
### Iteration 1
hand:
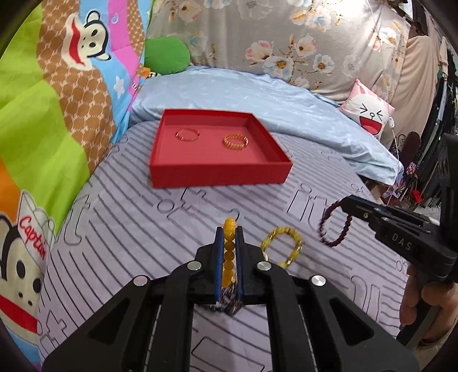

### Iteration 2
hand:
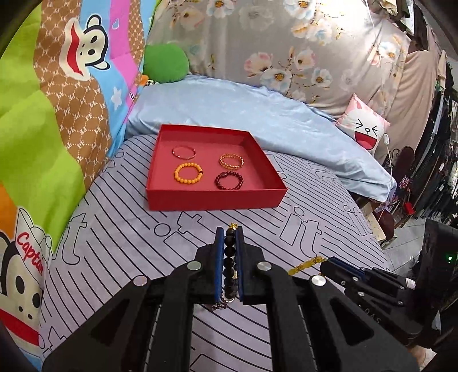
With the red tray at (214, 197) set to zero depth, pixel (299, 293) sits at -213 mm.
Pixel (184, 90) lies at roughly 741 mm from the camera.
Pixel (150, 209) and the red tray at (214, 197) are 109 mm apart.
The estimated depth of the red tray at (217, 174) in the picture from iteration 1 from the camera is 278 mm.
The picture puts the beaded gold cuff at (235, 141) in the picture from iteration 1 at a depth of 417 mm.
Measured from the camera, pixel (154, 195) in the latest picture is 247 mm away.
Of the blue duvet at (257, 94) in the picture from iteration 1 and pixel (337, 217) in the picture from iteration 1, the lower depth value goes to pixel (337, 217) in the picture from iteration 1.
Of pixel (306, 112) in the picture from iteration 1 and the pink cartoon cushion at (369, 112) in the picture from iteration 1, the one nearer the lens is pixel (306, 112) in the picture from iteration 1.
